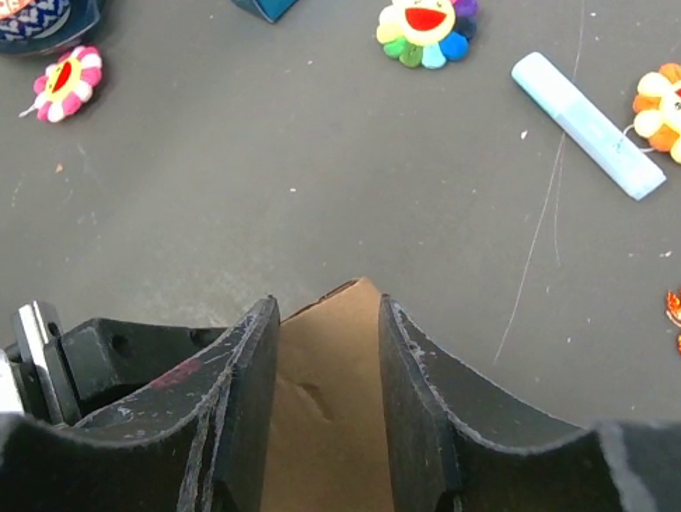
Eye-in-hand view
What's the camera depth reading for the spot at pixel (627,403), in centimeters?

30.0 centimetres

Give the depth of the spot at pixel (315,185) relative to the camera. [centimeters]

38.0 centimetres

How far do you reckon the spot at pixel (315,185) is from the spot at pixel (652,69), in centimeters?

23.7 centimetres

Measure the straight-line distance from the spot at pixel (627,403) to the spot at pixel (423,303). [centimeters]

12.4 centimetres

